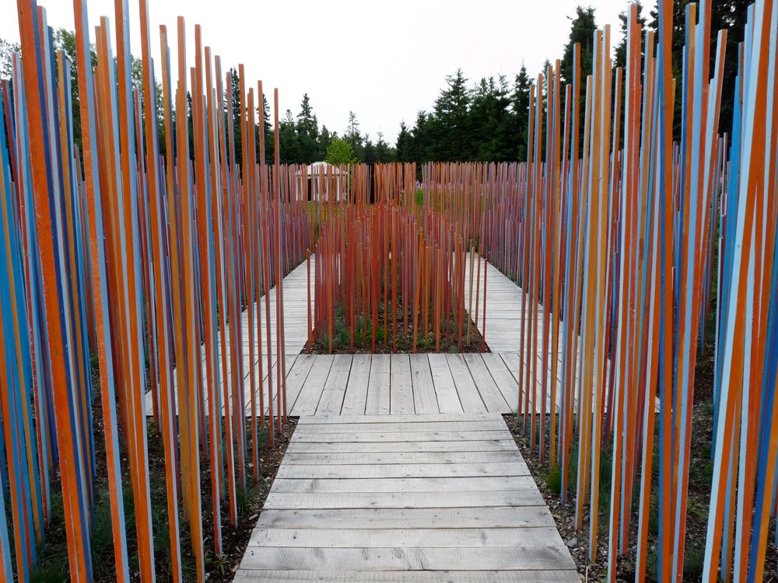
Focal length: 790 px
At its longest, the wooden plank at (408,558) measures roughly 5.0 feet.
